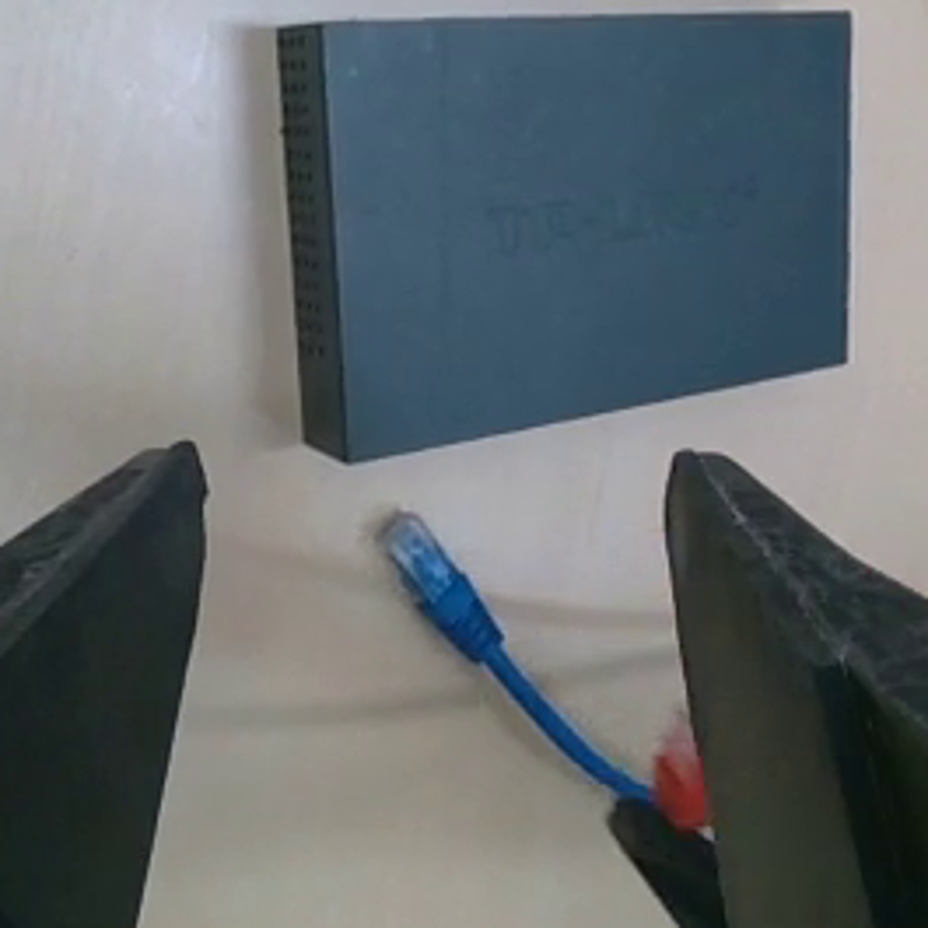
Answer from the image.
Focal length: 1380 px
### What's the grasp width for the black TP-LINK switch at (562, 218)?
9.6 cm, roughly.

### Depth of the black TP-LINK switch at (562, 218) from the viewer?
I'd estimate 33.1 cm.

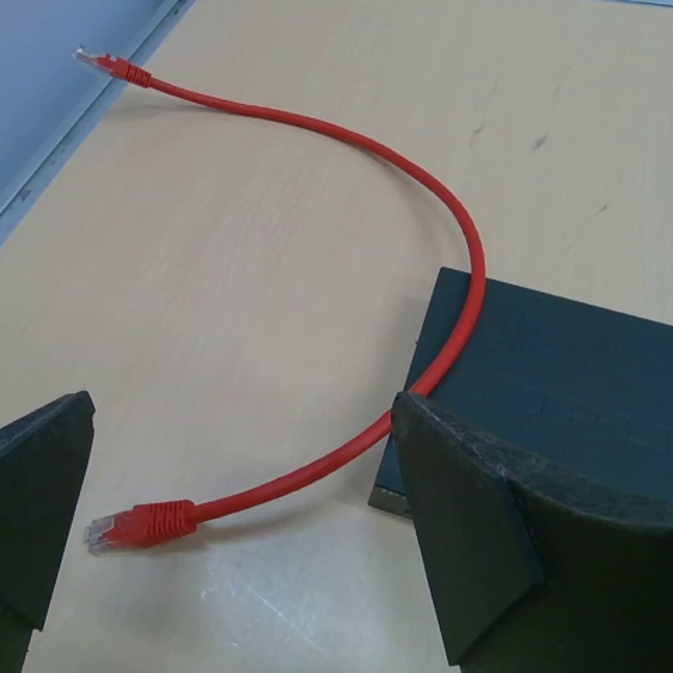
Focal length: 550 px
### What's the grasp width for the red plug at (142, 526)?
1.4 cm, roughly.

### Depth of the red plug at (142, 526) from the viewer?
I'd estimate 19.5 cm.

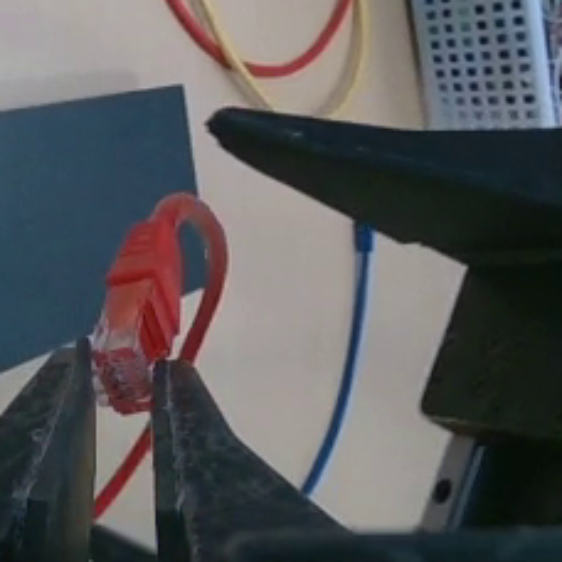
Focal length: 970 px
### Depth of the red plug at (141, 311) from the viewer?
I'd estimate 14.9 cm.

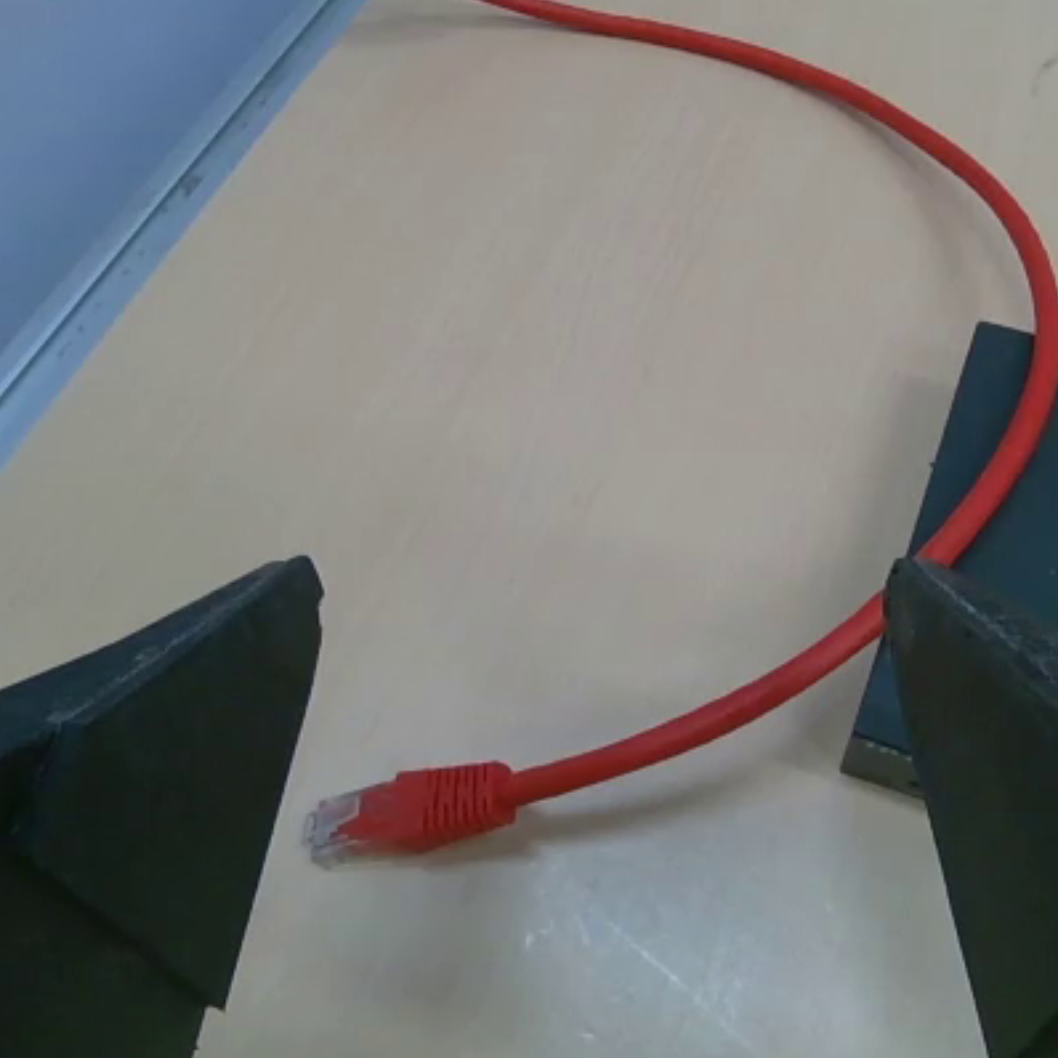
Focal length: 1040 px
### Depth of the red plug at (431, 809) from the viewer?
I'd estimate 19.4 cm.

